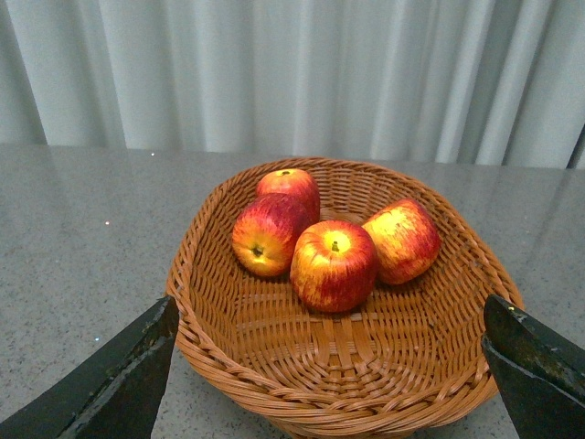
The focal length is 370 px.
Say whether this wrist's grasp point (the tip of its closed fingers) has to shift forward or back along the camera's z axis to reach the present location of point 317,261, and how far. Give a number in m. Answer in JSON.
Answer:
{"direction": "forward", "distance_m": 0.164}

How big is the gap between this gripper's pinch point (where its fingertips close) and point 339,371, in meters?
0.168

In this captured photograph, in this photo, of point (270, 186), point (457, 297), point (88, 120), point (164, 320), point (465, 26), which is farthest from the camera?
point (88, 120)

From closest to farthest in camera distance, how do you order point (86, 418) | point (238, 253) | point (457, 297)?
point (86, 418), point (457, 297), point (238, 253)

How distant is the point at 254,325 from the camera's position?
280mm

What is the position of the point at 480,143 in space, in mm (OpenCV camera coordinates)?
(343, -149, 661)

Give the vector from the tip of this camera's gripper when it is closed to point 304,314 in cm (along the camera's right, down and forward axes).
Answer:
(0.1, 5.0, 19.2)

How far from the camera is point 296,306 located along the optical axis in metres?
0.301

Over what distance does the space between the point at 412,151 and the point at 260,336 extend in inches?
20.64

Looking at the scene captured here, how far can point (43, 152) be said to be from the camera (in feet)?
2.150

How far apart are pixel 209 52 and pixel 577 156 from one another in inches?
26.21

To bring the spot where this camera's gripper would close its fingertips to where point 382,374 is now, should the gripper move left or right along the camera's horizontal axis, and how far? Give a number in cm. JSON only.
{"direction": "right", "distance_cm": 5.2}

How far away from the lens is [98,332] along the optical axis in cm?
28.5

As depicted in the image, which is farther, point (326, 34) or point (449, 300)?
point (326, 34)

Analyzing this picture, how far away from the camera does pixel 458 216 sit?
1.086 ft

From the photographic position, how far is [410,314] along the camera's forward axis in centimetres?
29.6

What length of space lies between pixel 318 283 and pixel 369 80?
463mm

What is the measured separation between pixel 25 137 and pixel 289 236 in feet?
2.125

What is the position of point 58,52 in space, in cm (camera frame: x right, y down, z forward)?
(-38.5, -28.4, 59.6)

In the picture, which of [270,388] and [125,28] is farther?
[125,28]

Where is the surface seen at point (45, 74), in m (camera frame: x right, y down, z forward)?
(-0.416, -0.253, 0.608)

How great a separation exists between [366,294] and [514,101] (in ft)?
1.699

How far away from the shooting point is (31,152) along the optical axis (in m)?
0.654

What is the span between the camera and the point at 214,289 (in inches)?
11.10

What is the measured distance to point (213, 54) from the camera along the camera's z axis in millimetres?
590

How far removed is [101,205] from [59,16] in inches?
13.60

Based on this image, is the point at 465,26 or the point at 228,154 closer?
the point at 465,26
